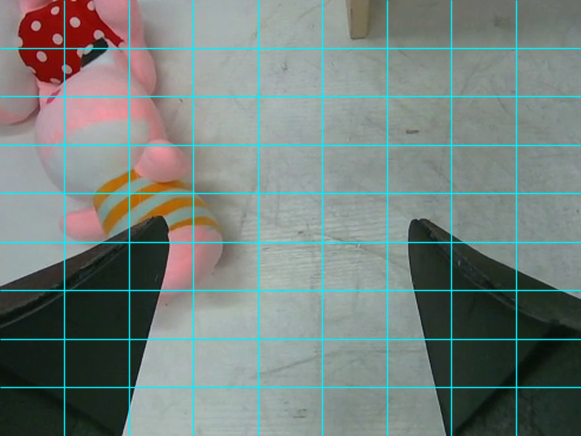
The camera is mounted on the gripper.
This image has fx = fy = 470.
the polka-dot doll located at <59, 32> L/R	left
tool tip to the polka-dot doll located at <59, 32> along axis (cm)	23.3
